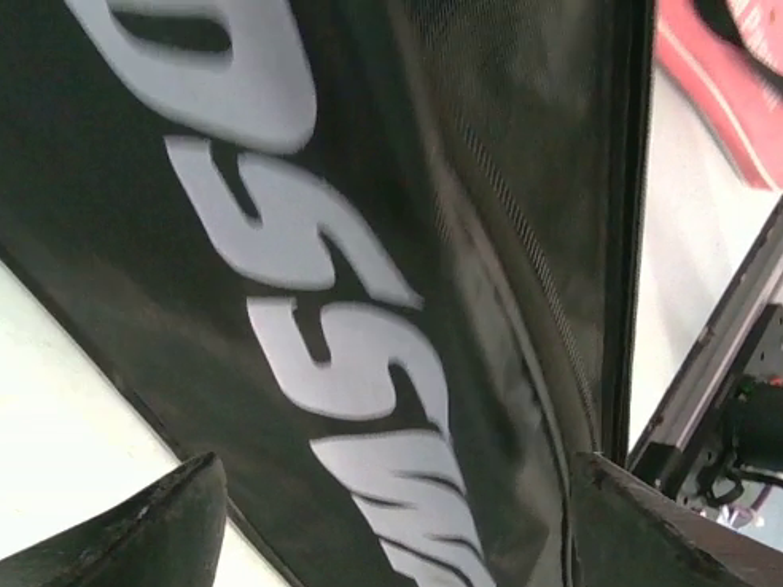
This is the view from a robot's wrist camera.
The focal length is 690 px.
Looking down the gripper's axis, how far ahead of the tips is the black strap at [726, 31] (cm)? 29.6 cm.
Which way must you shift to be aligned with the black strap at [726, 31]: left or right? Right.
